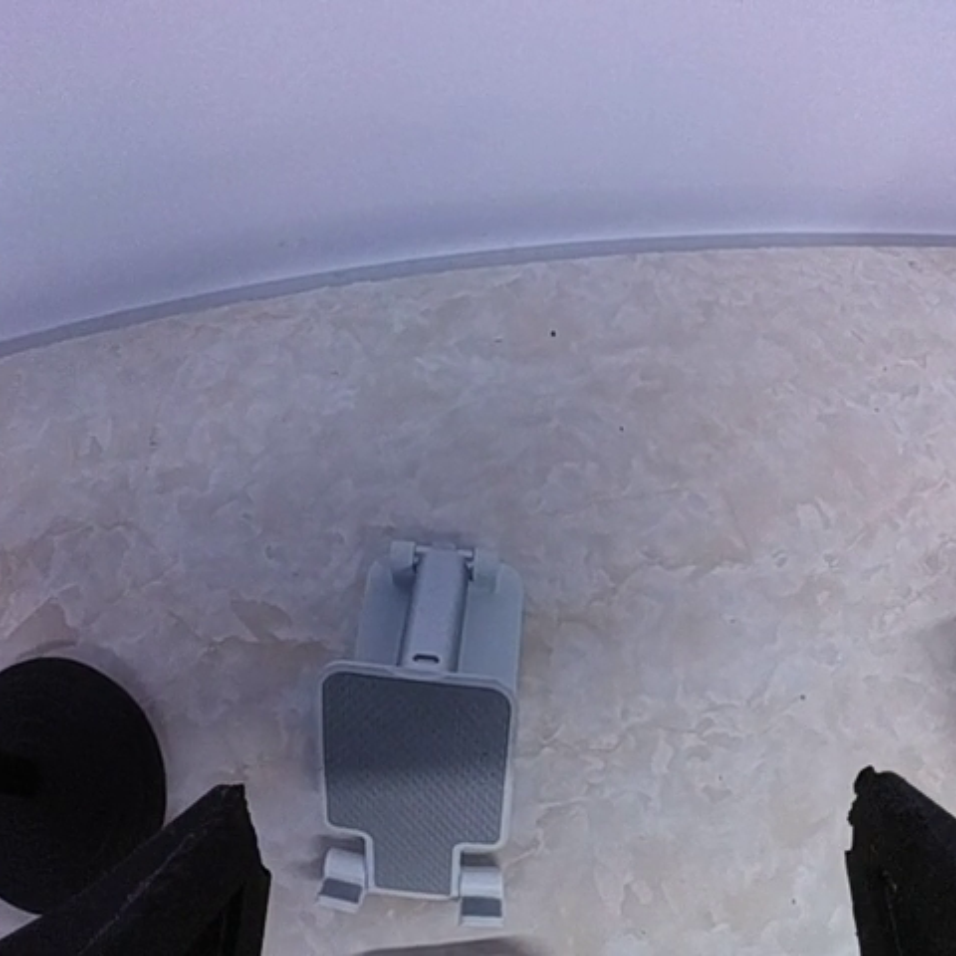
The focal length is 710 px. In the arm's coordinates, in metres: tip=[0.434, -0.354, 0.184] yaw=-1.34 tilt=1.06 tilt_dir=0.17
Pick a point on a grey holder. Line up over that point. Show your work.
Grey holder: pixel (417, 712)
Spot straight below the gripper: (506, 874)
Error right in the picture: about -0.031 m
Error up in the picture: about 0.048 m
Picture right, in the arm's axes = (cos(yaw), sin(yaw)) = (cos(-1.34), sin(-1.34)) = (0.229, -0.973)
Picture up, in the arm's axes = (-sin(yaw), cos(yaw)) = (0.973, 0.229)
Move = error right * picture right + error up * picture up = -0.031 * (0.229, -0.973) + 0.048 * (0.973, 0.229) = (0.040, 0.041) m
Target = tip + move = (0.434, -0.354) + (0.040, 0.041) = (0.474, -0.313) m
Distance to move = sqrt(0.040^2 + 0.041^2) = 0.057 m
Lined up to begin with (within 0.02 m)? 0.057 >= 0.02, so no
